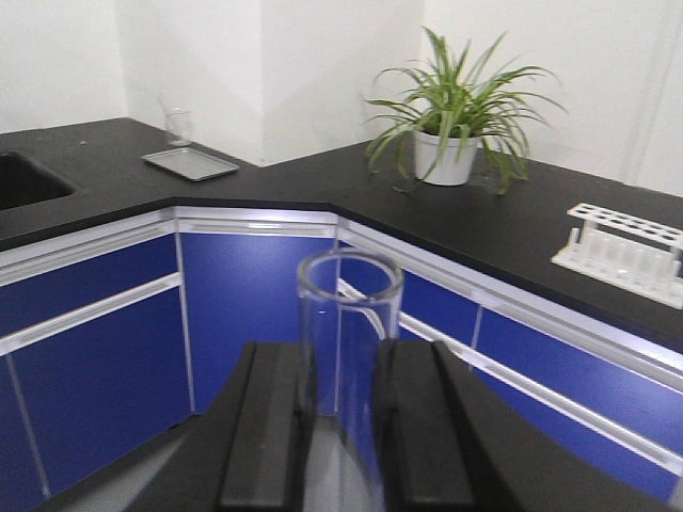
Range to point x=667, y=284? 920 mm
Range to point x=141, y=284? 1226 mm
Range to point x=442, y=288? 1108 mm
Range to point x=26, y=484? 1155 mm
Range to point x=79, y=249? 1087 mm
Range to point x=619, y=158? 1469 mm
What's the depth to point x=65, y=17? 1579 mm
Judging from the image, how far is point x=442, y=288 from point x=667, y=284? 398 mm
